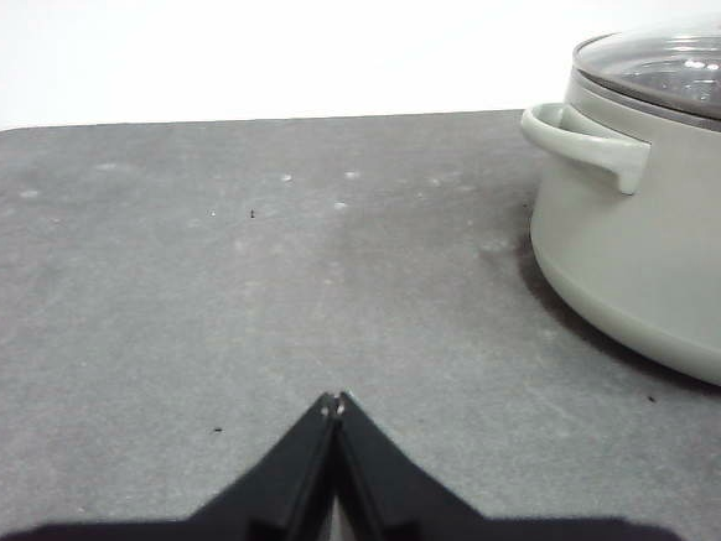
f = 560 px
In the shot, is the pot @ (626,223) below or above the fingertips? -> The pot @ (626,223) appears above the fingertips in the shot.
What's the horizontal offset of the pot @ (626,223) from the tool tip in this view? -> The arm's lateral step to align the jaws with the pot is 14.1 cm to the right.
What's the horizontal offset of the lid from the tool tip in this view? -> The arm's lateral step to align the jaws with the lid is 23.2 cm to the right.
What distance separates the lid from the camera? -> The lid is at a depth of 36.8 cm.
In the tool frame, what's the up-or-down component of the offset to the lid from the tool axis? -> The gripper-frame vertical offset from the gripper line to the lid comes out to 8.0 cm up.
